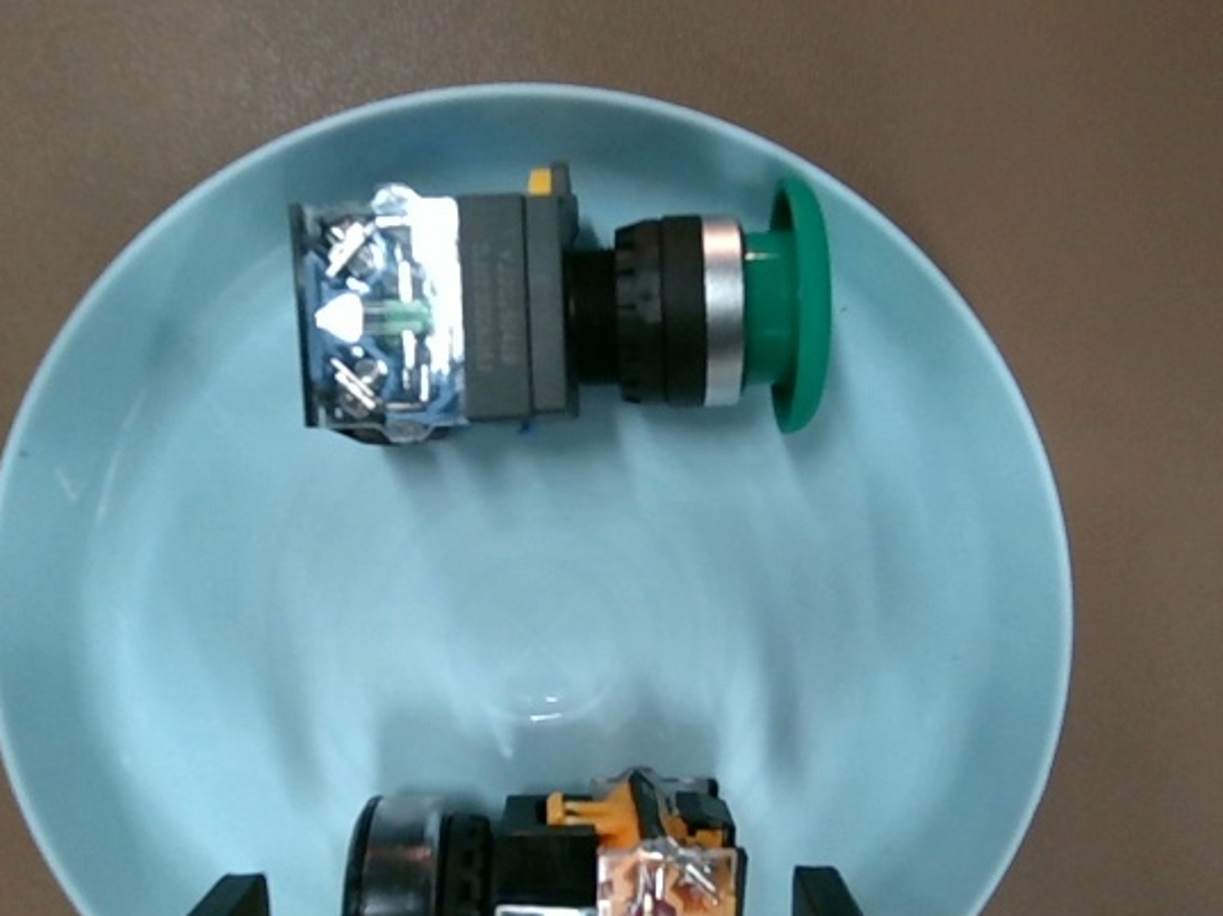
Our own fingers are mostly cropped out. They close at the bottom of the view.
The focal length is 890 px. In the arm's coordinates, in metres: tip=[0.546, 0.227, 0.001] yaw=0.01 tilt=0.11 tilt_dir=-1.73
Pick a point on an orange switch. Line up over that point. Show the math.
Orange switch: at (552, 914)
Going straight down, the gripper lands at: (537, 888)
Offset right in the picture ≈ 0.004 m
Offset up in the picture ≈ 0.005 m (measured in the arm's xy plane; from this camera angle, the point appears below the landing spot)
Picture right, in the arm's axes = (cos(yaw), sin(yaw)) = (cos(0.01), sin(0.01)) = (1.000, 0.010)
Picture up, in the arm's axes = (-sin(yaw), cos(yaw)) = (-0.010, 1.000)
Move = offset right × picture right + offset up × picture up = 0.004 × (1.000, 0.010) + 0.005 × (-0.010, 1.000) = (0.004, 0.005) m
Target = tip + move = (0.546, 0.227) + (0.004, 0.005) = (0.550, 0.232) m
Distance to move = √(0.004² + 0.005²) = 0.006 m
Lined up before moving (within 0.02 m)? 0.006 < 0.02, so yes
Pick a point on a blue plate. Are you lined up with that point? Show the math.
Blue plate: at (130, 591)
Going straight down, the gripper lands at: (537, 888)
Offset right in the picture ≈ -0.074 m
Offset up in the picture ≈ 0.056 m
Picture right, in the arm's axes = (cos(yaw), sin(yaw)) = (cos(0.01), sin(0.01)) = (1.000, 0.010)
Picture up, in the arm's axes = (-sin(yaw), cos(yaw)) = (-0.010, 1.000)
Move = offset right × picture right + offset up × picture up = -0.074 × (1.000, 0.010) + 0.056 × (-0.010, 1.000) = (-0.075, 0.055) m
Target = tip + move = (0.546, 0.227) + (-0.075, 0.055) = (0.471, 0.282) m
Distance to move = √((-0.075)² + 0.055²) = 0.093 m
Lined up (within 0.02 m)? 0.093 ≥ 0.02, so no
